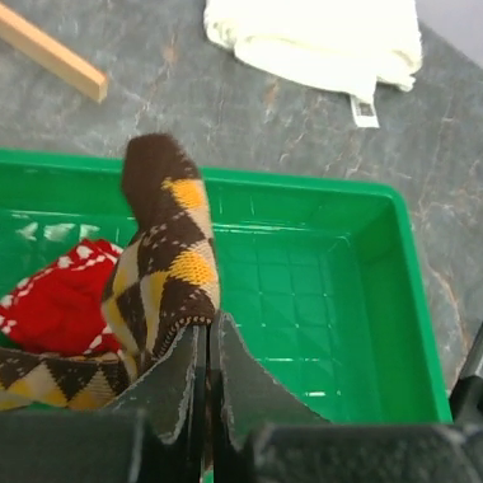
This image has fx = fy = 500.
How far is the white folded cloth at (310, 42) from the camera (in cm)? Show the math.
Actual span ≈ 20.8 cm
Edge pixels: (211, 42), (420, 42)
Span in pixels = 420 − 211 = 209 px
Depth = focal length × actual span / span in pixels = 500 × 20.8 / 209 = 49.8 cm
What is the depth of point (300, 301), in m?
0.391
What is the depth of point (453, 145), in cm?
50.6
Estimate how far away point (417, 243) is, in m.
0.447
